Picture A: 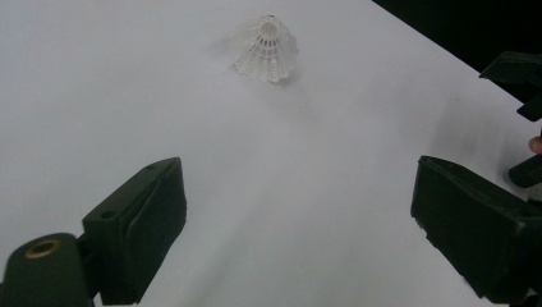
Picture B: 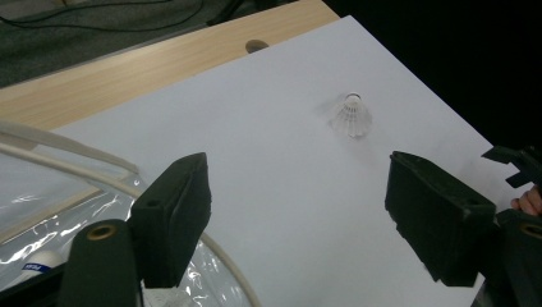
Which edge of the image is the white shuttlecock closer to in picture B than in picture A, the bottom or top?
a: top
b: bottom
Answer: b: bottom
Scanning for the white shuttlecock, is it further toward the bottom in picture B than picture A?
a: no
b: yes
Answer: b: yes
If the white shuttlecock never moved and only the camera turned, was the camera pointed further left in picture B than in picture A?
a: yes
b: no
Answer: a: yes
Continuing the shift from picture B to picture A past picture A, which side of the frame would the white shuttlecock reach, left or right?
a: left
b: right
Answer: a: left
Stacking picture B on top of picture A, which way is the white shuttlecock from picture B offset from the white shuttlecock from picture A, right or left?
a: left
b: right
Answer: b: right
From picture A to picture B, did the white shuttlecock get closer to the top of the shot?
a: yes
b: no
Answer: b: no
